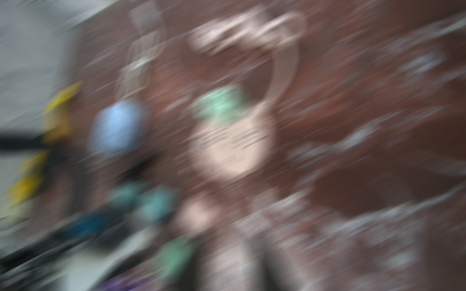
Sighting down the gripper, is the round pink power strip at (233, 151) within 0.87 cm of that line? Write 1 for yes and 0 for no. 0
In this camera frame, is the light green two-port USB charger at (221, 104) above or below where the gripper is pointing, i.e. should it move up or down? Up
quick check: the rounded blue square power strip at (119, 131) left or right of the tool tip Left
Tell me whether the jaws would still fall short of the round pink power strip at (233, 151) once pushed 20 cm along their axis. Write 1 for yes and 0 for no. 0
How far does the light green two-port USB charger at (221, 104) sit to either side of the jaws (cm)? Left: 0.4 cm
